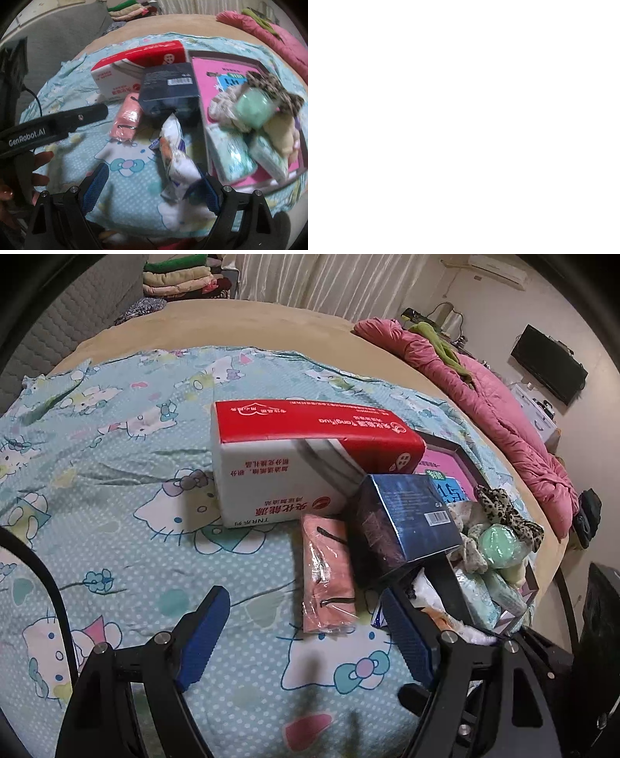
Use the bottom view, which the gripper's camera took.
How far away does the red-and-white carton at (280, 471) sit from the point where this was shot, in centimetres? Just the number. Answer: 15.4
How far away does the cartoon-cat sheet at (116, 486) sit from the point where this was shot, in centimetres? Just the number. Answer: 17.2
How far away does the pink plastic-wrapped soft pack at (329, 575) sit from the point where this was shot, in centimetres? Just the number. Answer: 17.2
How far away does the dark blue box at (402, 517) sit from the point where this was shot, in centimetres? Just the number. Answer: 16.3
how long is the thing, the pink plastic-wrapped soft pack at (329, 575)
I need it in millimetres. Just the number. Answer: 92
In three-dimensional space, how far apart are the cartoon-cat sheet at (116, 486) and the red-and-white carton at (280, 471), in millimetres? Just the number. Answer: 167
